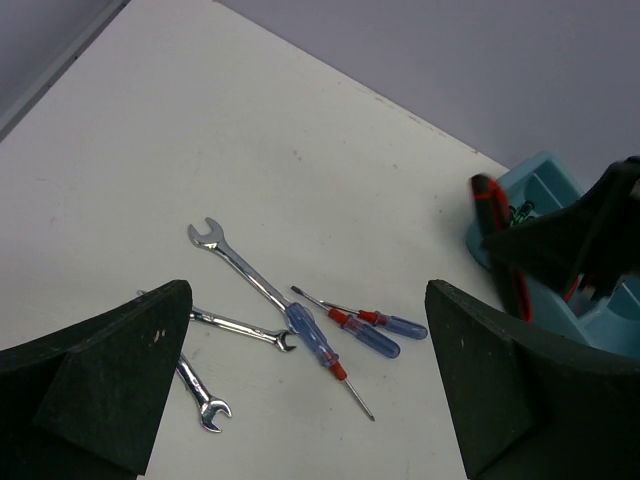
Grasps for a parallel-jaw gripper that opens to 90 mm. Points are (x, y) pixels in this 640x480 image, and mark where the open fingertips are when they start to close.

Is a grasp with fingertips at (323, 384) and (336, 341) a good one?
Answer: Yes

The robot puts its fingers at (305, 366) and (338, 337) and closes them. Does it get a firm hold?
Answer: Yes

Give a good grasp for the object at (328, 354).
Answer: [[301, 353], [328, 333]]

